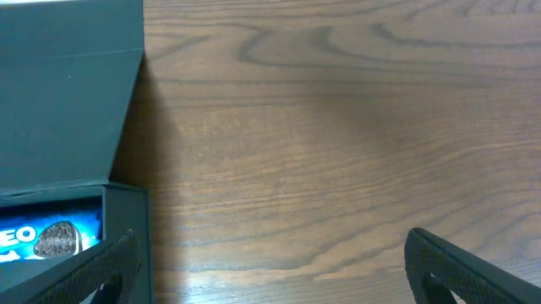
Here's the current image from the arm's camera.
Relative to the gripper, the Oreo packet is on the left.
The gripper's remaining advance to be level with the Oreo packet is 112mm.
